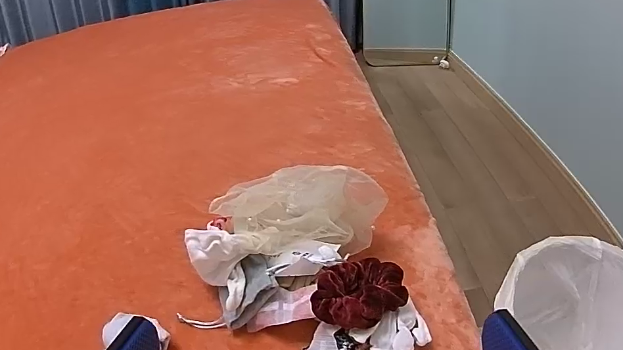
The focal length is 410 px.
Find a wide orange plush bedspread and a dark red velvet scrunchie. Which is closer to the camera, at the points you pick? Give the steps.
Wide orange plush bedspread: pixel (37, 211), depth ≈ 51.6 cm
Dark red velvet scrunchie: pixel (354, 294), depth ≈ 33.3 cm
Depths: 33.3 < 51.6
Closer: dark red velvet scrunchie
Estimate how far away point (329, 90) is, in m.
0.75
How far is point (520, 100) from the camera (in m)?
1.45
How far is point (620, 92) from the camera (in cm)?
90.5
